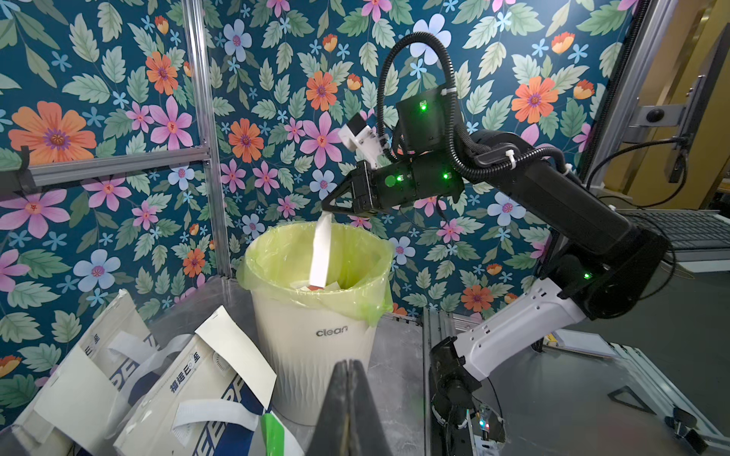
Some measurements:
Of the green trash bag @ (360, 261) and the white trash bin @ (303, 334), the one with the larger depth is the green trash bag.
